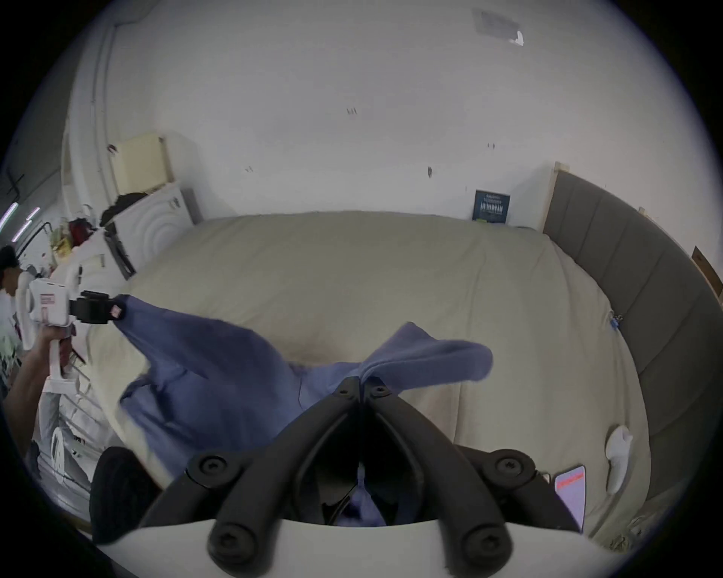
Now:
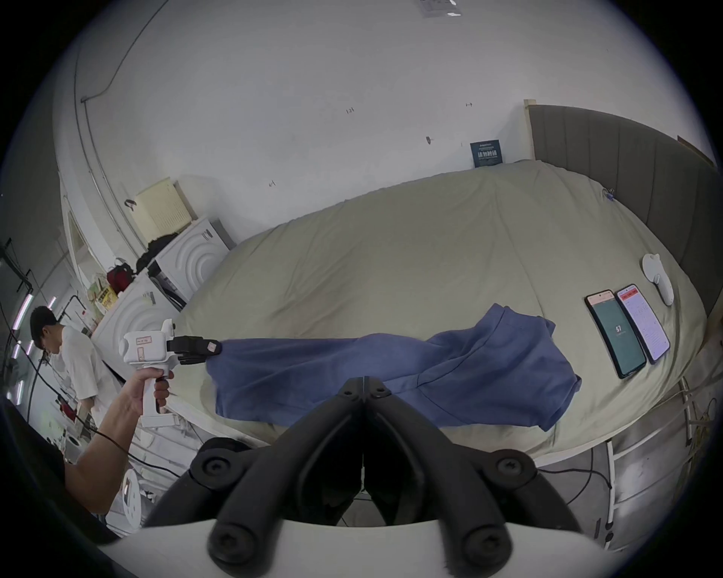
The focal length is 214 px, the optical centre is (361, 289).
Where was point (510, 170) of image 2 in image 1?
[511, 236]
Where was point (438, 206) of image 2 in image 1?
[402, 267]
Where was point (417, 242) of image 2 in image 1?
[347, 320]
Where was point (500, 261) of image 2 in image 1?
[433, 397]
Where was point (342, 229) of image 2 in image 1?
[287, 256]
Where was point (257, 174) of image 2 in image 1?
[238, 154]
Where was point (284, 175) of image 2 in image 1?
[263, 164]
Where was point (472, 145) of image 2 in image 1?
[478, 192]
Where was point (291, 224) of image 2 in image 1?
[252, 222]
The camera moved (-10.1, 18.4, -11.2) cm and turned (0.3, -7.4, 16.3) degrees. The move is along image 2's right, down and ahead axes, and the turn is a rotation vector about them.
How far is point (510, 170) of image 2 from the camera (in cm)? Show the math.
In image 1: (511, 236)
Lens distortion: too large to triangulate
Depth by eye: about 70.0 cm
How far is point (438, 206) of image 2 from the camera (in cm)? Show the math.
In image 1: (402, 267)
Lens distortion: too large to triangulate
Depth by eye: about 65.2 cm
